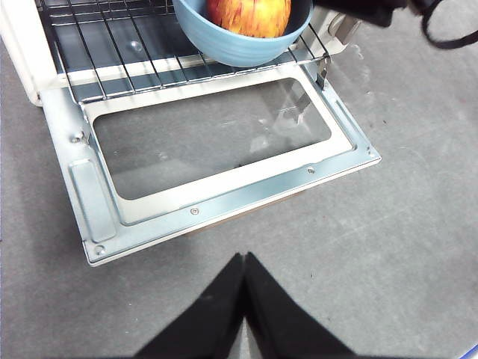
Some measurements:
Annotating this image, I draw a line starting at the gripper and ending at the cream Toshiba oven @ (x=175, y=141). Does it head left or right? left
Sweeping the cream Toshiba oven @ (x=175, y=141) away from the apple @ (x=249, y=18) means moving it which way in the image, right or left? left
Going from the top of the image toward the bottom, which do you get to later: the cream Toshiba oven @ (x=175, y=141) or the apple @ (x=249, y=18)? the cream Toshiba oven
